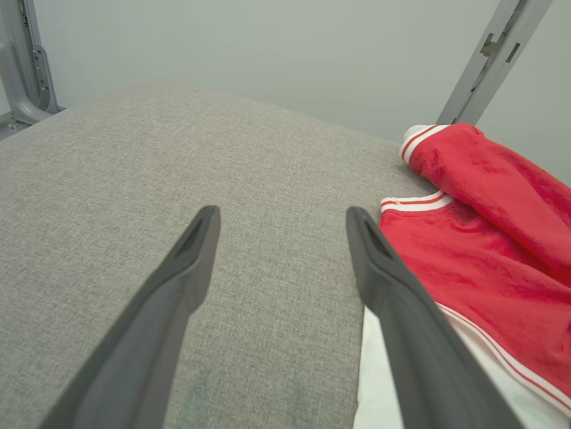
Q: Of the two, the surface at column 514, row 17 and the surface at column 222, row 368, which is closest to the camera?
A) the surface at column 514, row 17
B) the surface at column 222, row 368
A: B)
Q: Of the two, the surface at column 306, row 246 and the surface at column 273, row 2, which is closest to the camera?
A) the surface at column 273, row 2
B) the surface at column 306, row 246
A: B)
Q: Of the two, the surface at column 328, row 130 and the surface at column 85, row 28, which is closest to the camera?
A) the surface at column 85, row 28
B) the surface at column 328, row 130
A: B)
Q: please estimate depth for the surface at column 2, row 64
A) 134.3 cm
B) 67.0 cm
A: B)
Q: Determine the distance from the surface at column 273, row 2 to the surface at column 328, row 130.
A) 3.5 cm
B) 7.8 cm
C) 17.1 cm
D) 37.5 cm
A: D)
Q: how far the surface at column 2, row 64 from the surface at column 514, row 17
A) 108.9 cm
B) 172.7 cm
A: A)
